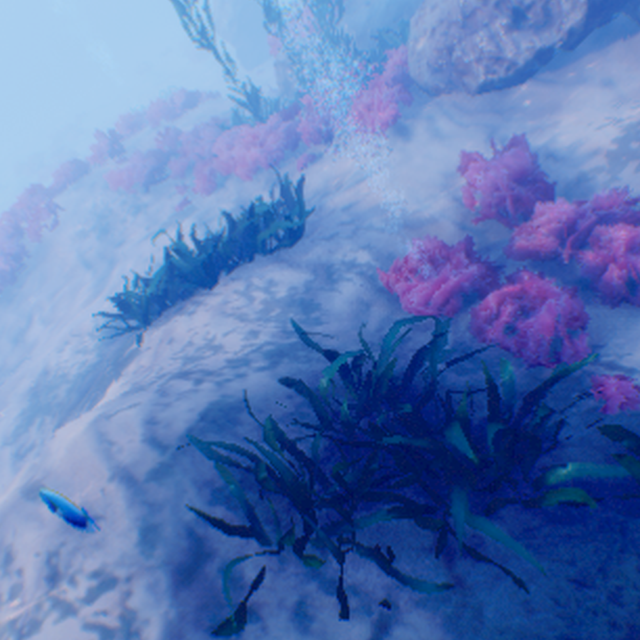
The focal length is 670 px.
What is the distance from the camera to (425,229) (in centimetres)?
910

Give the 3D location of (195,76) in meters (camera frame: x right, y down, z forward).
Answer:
(-7.32, -14.45, 41.85)

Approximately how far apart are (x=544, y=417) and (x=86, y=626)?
376 cm

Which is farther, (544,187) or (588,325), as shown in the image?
(544,187)

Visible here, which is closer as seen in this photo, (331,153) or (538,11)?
(538,11)

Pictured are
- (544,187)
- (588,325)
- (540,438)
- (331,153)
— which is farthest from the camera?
(331,153)

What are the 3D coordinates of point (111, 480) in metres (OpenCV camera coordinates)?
(-1.70, 1.34, 5.55)

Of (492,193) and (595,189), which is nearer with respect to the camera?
(595,189)

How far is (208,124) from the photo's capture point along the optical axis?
19605 millimetres

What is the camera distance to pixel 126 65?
68313 mm

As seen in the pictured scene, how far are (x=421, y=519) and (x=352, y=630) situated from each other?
88 cm

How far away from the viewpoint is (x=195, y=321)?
8686 mm

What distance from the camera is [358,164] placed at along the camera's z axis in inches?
475

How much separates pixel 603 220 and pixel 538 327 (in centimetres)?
217

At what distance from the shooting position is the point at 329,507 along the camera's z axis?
4.88m

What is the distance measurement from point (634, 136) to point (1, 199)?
41.6 m

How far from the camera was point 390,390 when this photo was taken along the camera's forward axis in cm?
561

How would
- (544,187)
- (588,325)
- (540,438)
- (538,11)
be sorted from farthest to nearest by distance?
(538,11)
(544,187)
(588,325)
(540,438)

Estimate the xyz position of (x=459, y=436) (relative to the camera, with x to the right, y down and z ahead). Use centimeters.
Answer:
(105, 88, 491)

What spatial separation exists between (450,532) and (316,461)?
116 cm

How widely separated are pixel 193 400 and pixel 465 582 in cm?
302

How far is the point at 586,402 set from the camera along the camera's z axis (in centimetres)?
560

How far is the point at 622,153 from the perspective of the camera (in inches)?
337
